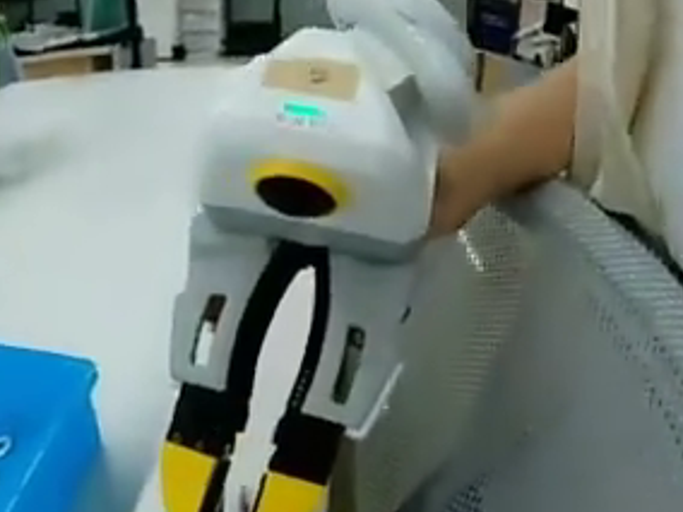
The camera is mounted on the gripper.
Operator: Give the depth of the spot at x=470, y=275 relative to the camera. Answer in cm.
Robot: Close to 29.7 cm.
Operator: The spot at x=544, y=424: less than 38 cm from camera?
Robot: Yes
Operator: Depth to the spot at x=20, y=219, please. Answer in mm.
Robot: The depth is 474 mm.
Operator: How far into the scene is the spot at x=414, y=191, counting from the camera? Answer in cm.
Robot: Estimated at 14.1 cm.
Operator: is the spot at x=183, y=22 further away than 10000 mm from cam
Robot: No
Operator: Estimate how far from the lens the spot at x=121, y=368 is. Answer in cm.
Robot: Roughly 29.1 cm from the viewpoint.
